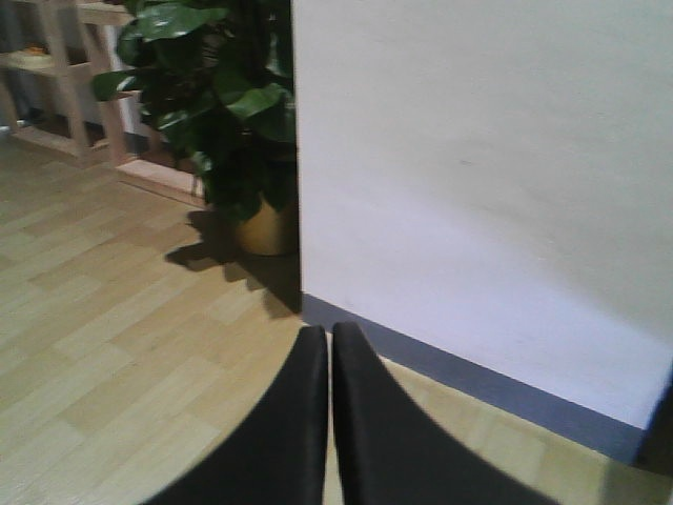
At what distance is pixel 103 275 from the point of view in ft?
6.024

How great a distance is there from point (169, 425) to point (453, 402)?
2.317 feet

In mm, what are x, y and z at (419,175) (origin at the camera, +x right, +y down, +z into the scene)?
(213, -121, 1172)

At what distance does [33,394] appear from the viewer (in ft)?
4.431

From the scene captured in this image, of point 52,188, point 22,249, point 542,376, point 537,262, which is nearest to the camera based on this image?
point 537,262

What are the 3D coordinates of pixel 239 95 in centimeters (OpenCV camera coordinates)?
(-23.0, -36.2, 140.9)

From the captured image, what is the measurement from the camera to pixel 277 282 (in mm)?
1794

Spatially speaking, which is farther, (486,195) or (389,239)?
(389,239)

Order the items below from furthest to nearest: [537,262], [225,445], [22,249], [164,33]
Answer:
[22,249] → [164,33] → [537,262] → [225,445]

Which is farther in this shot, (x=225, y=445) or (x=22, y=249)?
(x=22, y=249)

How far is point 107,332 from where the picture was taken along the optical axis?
1565 millimetres

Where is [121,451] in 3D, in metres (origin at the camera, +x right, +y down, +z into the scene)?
(-0.464, 0.509, 1.198)

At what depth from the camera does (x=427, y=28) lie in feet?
3.362

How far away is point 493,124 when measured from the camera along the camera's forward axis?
1030mm

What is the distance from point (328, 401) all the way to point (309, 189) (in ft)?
4.227

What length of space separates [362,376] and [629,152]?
39.10 inches

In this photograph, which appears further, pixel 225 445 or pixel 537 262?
pixel 537 262

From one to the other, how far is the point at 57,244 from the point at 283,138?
1124 mm

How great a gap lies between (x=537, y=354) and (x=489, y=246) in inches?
10.75

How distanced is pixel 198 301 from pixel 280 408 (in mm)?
1685

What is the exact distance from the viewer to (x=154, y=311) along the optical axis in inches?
65.23

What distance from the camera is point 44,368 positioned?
4.692 feet

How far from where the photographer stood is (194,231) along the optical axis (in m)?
2.119
